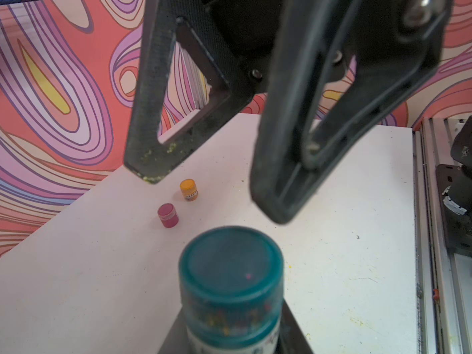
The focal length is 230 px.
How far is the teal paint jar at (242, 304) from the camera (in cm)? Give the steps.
Physical size: about 2.9 cm
Endpoints: (182, 304), (282, 304)
Size in pixels = 282 - 182 = 100 px
Depth = focal length * physical size / size in pixels = 230 * 2.9 / 100 = 6.7 cm
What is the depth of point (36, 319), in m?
0.35
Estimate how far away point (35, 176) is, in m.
0.51
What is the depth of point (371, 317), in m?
0.28
